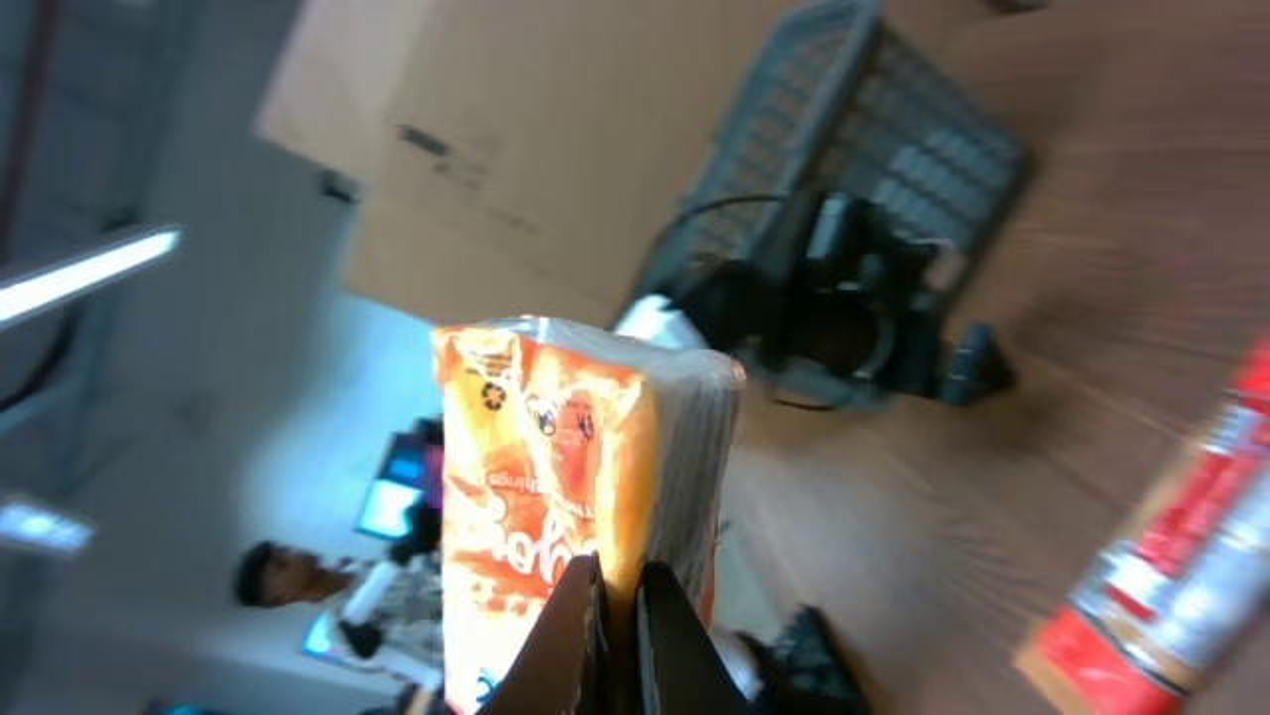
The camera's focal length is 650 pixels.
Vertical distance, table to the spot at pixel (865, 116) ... 22.7 cm.
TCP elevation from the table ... 46.8 cm.
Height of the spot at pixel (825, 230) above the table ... 28.6 cm.
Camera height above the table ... 50.9 cm.
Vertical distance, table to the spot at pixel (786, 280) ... 29.6 cm.
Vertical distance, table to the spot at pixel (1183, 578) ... 3.4 cm.
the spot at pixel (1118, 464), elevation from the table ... 0.0 cm.
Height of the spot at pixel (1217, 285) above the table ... 0.0 cm.
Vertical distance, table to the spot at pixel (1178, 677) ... 1.8 cm.
